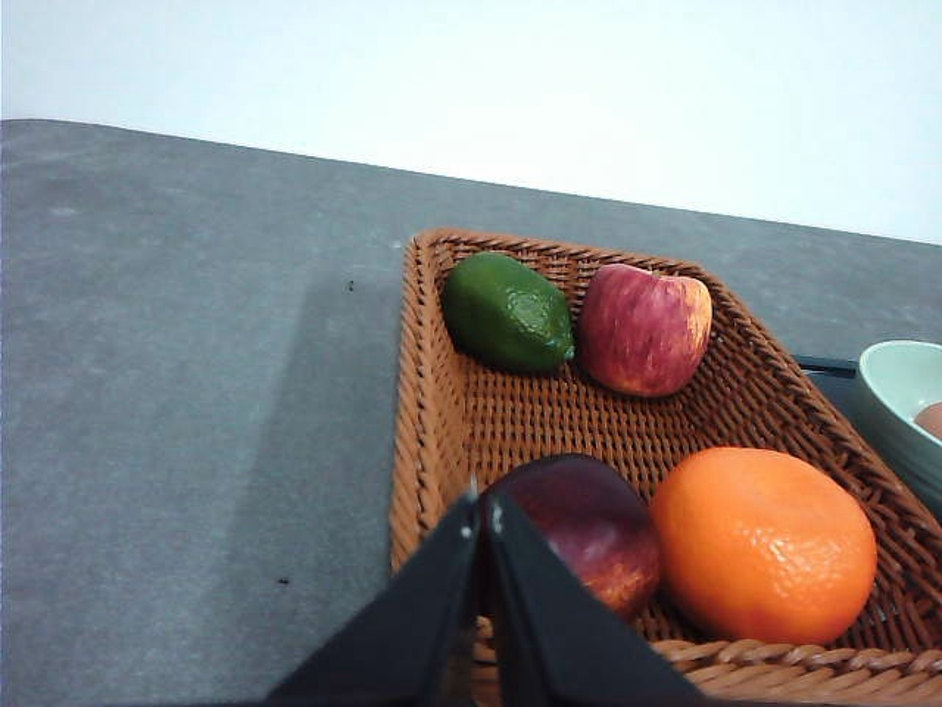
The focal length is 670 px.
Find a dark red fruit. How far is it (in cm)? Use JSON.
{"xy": [589, 528], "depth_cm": 20.6}
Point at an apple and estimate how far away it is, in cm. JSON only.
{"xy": [643, 327], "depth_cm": 34.1}
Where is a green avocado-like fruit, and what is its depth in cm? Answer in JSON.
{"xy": [507, 311], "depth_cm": 35.2}
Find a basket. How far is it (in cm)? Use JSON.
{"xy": [427, 442], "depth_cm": 23.0}
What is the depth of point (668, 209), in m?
0.762
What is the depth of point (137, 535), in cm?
25.6
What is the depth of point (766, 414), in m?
0.328
